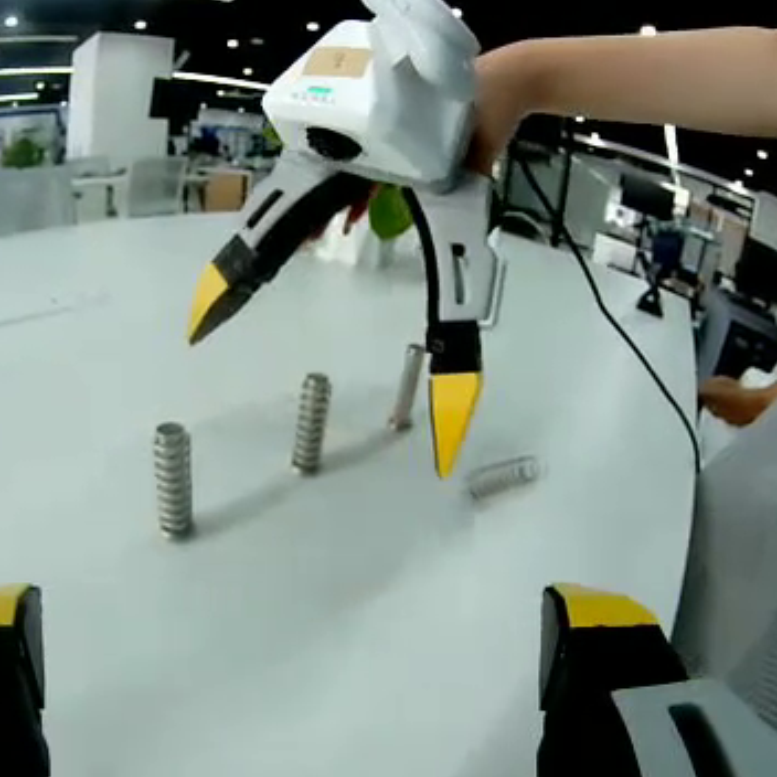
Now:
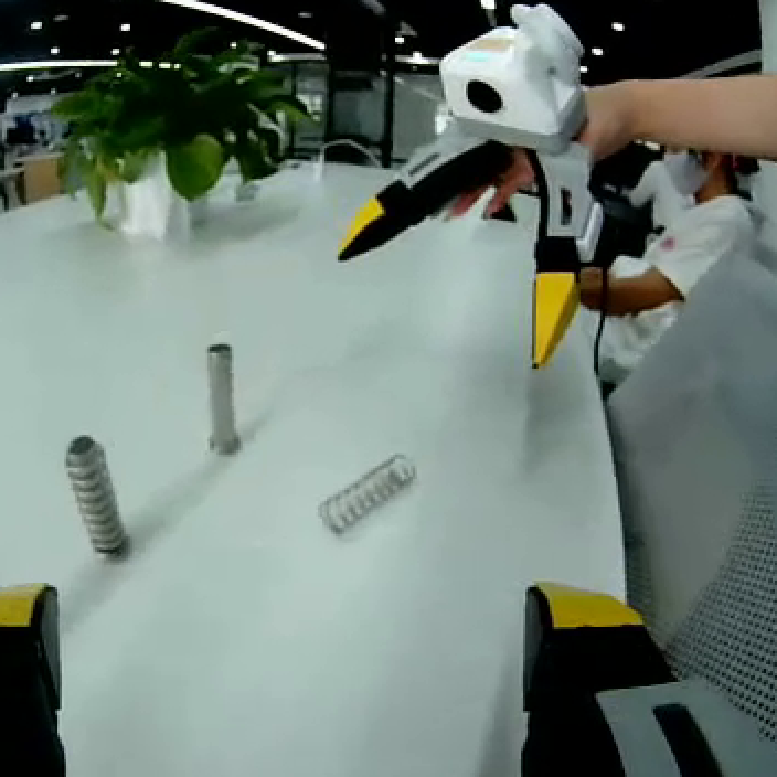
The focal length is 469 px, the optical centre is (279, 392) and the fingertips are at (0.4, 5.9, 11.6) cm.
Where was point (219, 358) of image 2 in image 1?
[415, 354]
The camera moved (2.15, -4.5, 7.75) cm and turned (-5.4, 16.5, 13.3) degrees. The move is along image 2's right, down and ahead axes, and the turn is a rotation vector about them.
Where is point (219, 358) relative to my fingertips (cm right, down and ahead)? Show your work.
Same point in image 1: (415, 354)
Lens distortion: small
Corrected for the turn = (415, 354) rotated by (5.4, -16.5, -13.3) degrees = (261, 297)
Parallax in y = 297 - 358 = -61 px
Pixels from centre = 297 - 392 = -95 px
Depth = (focal length * move down - pixels from centre * move ahead) / parallax = (469 * (-4.5) - (-95) * 7.75) / (-61) = (-2110.5 - (-736.25)) / (-61) = -1374.25 / (-61) = 22.5 cm
Right of the camera = (x - centre x) * depth / focal length = (219 - 279) * 22.5 / 469 = -2.9 cm
Down from the camera = (y - centre y) * depth / focal length = (358 - 392) * 22.5 / 469 = -1.6 cm
Offset = (right, down, depth) - fingertips = (-2.9, -1.6, 22.5) - (0.4, 5.9, 11.6) = (-3.3, -7.5, 10.9) cm
Between the fingers? no
